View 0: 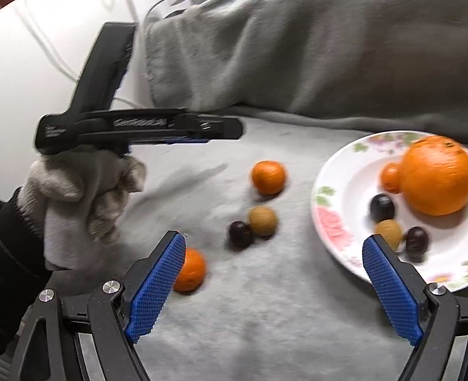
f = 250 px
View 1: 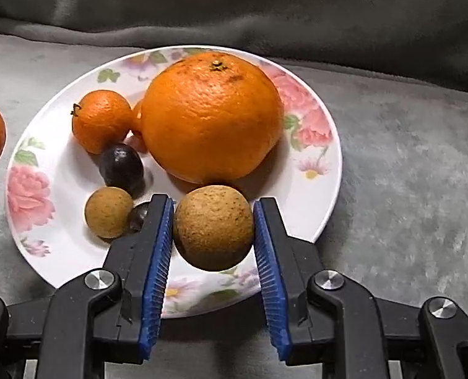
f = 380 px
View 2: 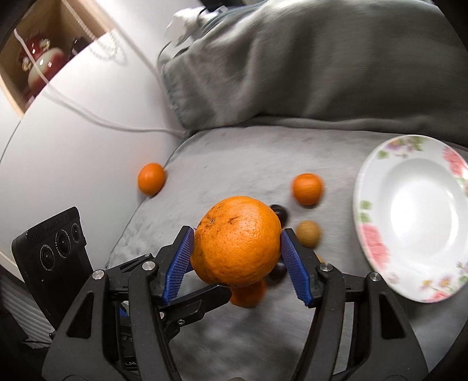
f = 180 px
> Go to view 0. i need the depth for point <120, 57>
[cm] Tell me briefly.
The distance between the lens and point <120, 57> is 16.0cm.
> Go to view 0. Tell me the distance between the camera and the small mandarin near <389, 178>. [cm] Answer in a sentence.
From where the picture was taken, the small mandarin near <389, 178> is about 19.9cm away.
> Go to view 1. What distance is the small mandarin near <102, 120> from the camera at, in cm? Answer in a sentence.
As far as I can tell, the small mandarin near <102, 120> is 19.5cm from the camera.
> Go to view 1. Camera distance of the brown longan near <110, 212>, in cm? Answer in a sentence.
The z-distance from the camera to the brown longan near <110, 212> is 17.9cm.
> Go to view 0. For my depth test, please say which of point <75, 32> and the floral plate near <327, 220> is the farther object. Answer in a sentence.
Of point <75, 32> and the floral plate near <327, 220>, the one sitting further away is point <75, 32>.
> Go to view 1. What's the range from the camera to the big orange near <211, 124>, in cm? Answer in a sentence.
The camera sees the big orange near <211, 124> at a depth of 16.9cm.
